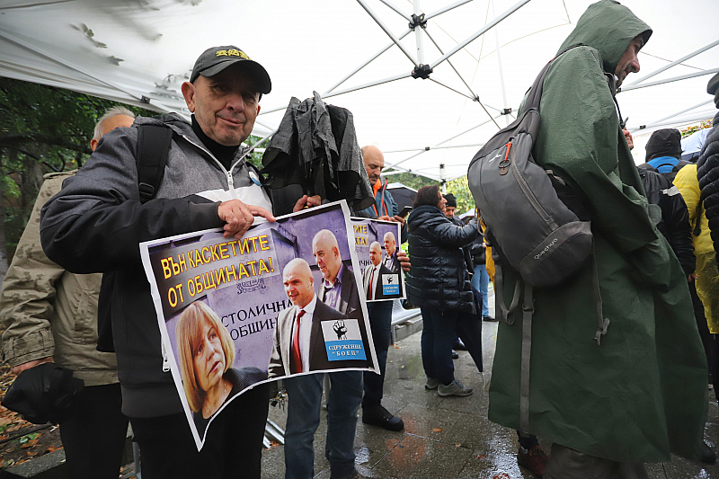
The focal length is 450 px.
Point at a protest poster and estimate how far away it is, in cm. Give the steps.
Position in the image: (259, 307)
Opposite edges: (164, 341), (359, 270)
Apparent size = √((359 − 164)² + (341 − 270)²) = 208 px
Real size ≈ 55.2 cm
Depth = focal length × real size / apparent size = 450 × 55.2 / 208 = 119.4 cm
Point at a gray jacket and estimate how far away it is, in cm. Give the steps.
Position in the image: (127, 222)
Opposite edges: (124, 411), (156, 117)
Apparent size = √((156 − 124)² + (411 − 117)²) = 296 px
Real size ≈ 71.0 cm
Depth = focal length × real size / apparent size = 450 × 71.0 / 296 = 107.9 cm
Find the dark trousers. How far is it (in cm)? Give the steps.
Position in the image: (217, 448)
Opposite edges: (141, 456), (263, 429)
Apparent size = √((263 − 141)² + (456 − 429)²) = 125 px
Real size ≈ 33.5 cm
Depth = focal length × real size / apparent size = 450 × 33.5 / 125 = 120.6 cm
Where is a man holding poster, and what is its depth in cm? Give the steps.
Position in the image: (170, 211)
Opposite edges: (163, 477), (202, 53)
Apparent size = √((202 − 163)² + (477 − 53)²) = 426 px
Real size ≈ 105.4 cm
Depth = focal length × real size / apparent size = 450 × 105.4 / 426 = 111.3 cm
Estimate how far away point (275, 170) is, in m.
1.547
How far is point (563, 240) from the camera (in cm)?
128.6
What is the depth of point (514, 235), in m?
1.358
